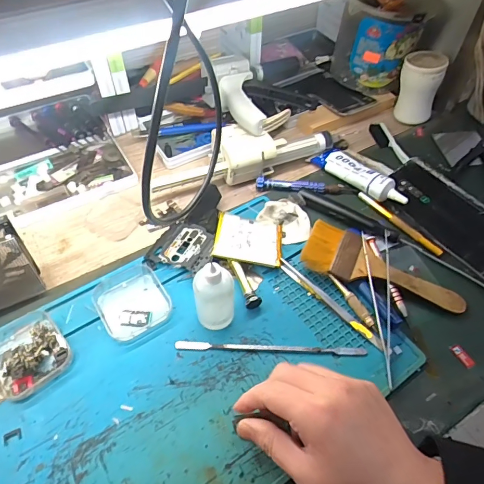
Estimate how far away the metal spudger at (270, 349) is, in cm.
36.7
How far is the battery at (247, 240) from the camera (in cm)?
42.7
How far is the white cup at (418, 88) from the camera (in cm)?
56.2
